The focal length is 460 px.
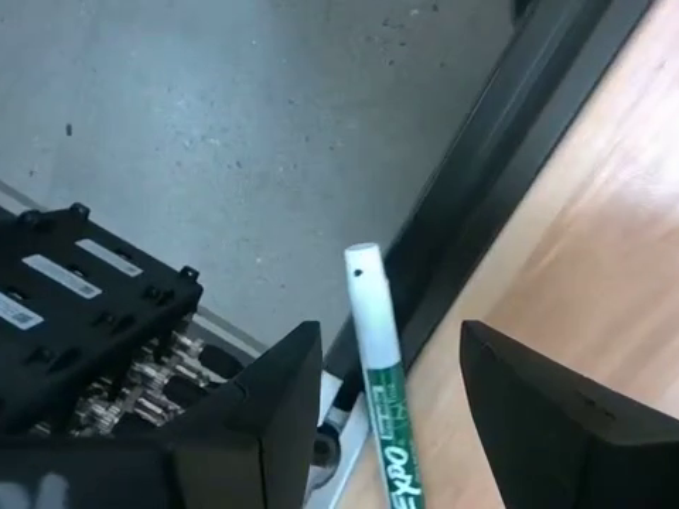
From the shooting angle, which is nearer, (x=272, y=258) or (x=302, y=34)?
(x=302, y=34)

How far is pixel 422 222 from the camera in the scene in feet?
0.360

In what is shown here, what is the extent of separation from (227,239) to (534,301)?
87.3cm

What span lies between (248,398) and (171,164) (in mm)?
930

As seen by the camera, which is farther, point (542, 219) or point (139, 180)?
point (139, 180)

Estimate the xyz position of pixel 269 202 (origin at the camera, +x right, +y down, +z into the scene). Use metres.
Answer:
(-0.136, -0.100, 0.896)

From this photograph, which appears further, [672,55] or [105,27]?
[105,27]

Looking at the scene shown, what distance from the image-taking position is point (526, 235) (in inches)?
4.12

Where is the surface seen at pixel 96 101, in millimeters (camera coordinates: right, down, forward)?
(-485, -307, 919)

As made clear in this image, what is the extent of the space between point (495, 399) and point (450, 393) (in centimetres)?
3.5

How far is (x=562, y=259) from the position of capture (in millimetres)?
105

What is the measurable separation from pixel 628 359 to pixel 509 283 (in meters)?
0.034

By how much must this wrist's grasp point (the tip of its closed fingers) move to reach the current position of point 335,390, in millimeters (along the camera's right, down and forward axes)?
(-13, 18, 15)

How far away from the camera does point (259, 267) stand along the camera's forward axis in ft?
3.077

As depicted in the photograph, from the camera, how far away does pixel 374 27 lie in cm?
78.0

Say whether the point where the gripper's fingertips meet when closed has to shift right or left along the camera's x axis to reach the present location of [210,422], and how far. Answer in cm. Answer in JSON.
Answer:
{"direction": "left", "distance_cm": 2.9}

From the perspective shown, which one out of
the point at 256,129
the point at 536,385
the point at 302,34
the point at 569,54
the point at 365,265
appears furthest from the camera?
the point at 256,129

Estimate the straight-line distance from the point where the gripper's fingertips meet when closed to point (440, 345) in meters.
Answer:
0.016

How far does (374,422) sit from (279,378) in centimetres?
5.1

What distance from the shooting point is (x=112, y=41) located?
883 millimetres

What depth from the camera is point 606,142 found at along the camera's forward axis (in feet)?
0.317

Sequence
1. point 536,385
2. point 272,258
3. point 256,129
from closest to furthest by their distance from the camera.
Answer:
point 536,385 < point 256,129 < point 272,258

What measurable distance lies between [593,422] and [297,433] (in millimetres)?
46

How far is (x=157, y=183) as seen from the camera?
935mm

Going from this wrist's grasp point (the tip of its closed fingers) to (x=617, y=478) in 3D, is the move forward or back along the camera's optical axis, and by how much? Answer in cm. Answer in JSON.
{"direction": "back", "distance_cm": 5.6}

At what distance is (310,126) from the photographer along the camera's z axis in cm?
84.3

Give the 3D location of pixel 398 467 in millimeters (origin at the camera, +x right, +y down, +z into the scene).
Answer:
(15, 55, 117)
